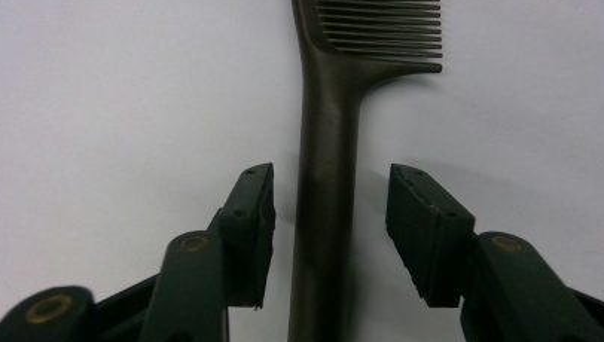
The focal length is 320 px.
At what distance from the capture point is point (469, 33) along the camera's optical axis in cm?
10.9

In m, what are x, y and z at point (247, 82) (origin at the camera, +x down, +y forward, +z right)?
(-0.032, 0.116, -0.019)

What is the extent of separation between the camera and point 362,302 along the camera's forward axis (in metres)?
0.115

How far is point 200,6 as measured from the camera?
0.116 m

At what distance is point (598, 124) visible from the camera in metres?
0.107

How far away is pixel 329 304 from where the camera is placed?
0.086m

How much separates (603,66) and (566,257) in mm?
65

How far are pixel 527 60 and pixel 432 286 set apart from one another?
89 mm

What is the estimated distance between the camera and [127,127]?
12.0 cm

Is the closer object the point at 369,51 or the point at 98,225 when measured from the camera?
the point at 369,51

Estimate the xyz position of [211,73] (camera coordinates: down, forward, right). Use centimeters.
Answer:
(-3.5, 11.7, -3.2)

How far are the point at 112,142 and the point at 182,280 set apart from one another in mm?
89

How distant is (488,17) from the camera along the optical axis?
10.8 cm

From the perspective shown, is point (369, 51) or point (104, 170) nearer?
point (369, 51)

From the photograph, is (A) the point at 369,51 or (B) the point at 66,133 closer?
(A) the point at 369,51

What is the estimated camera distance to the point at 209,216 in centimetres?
11.8

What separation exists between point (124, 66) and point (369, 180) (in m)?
0.099

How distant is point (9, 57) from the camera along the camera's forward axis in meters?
0.123

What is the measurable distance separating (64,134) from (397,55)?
122mm

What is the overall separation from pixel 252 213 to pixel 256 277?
0.014 meters

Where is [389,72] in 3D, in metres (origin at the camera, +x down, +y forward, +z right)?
(-0.027, 0.088, 0.024)
